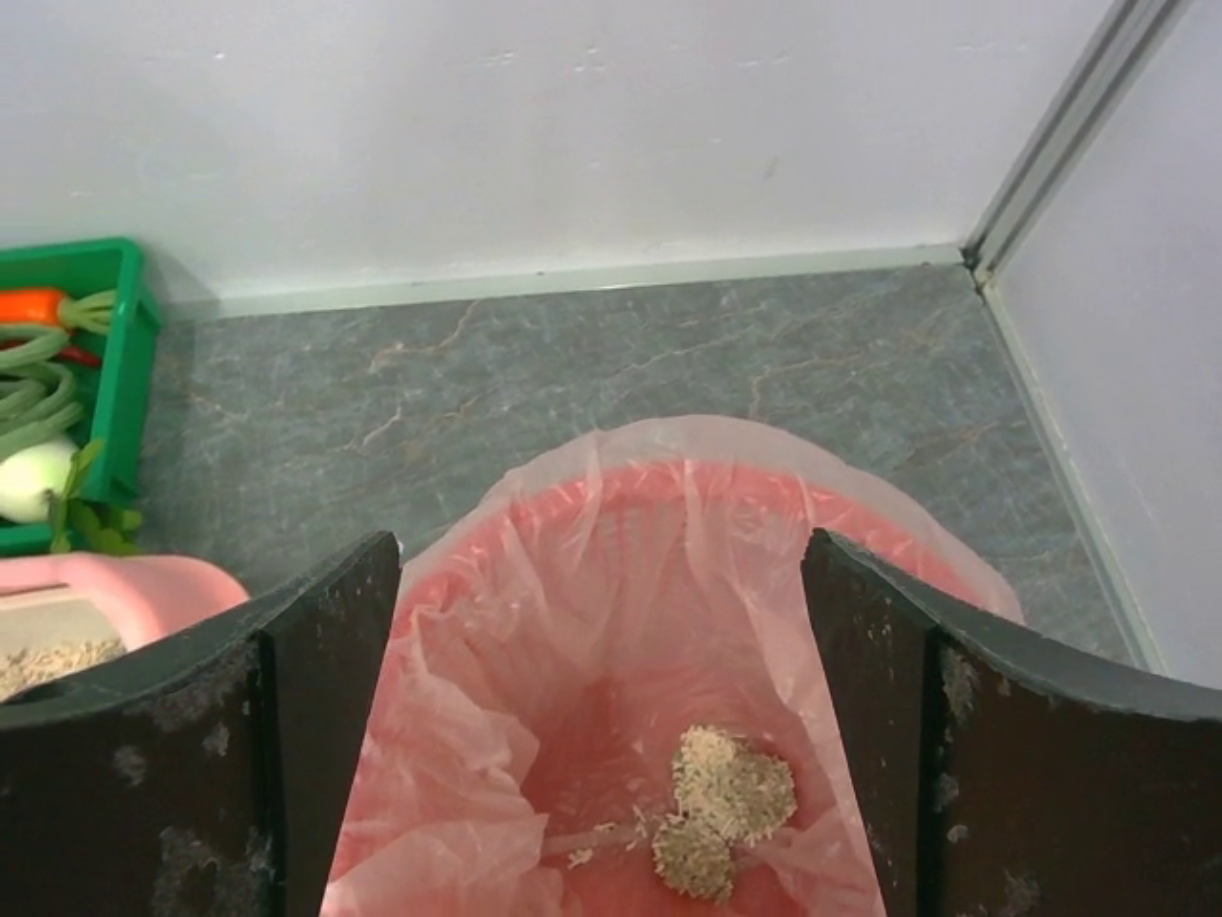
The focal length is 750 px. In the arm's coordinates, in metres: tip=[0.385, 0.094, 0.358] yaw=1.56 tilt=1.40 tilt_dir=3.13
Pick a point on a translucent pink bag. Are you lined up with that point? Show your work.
Translucent pink bag: at (613, 606)
Spot straight below the gripper: (601, 770)
Offset right in the image: about 0.006 m
Offset up in the image: about 0.049 m
Image right, in the arm's axes = (cos(yaw), sin(yaw)) = (cos(1.56), sin(1.56)) = (0.011, 1.000)
Image up, in the arm's axes = (-sin(yaw), cos(yaw)) = (-1.000, 0.011)
Move = offset right * image right + offset up * image up = 0.006 * (0.011, 1.000) + 0.049 * (-1.000, 0.011) = (-0.049, 0.007) m
Goal = tip + move = (0.385, 0.094) + (-0.049, 0.007) = (0.336, 0.101) m
Distance to move = sqrt((-0.049)^2 + 0.007^2) = 0.049 m
Lined up (within 0.02 m)? 0.049 >= 0.02, so no
